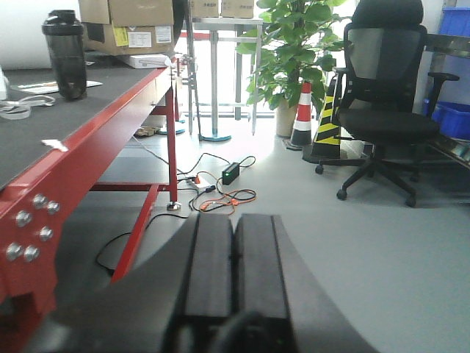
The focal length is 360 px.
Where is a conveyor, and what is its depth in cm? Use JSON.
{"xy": [29, 140], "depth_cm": 63.0}
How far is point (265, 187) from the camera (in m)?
2.380
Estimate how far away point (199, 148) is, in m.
3.052
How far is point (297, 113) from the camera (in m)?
3.083
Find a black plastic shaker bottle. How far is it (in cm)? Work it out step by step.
Location: (64, 53)
Endpoints: (50, 59), (83, 50)
Apparent span = √((83 − 50)² + (59 − 50)²) = 34 px
Physical span ≈ 7.8 cm
Depth = focal length × physical span / apparent span = 360 × 7.8 / 34 = 82.6 cm
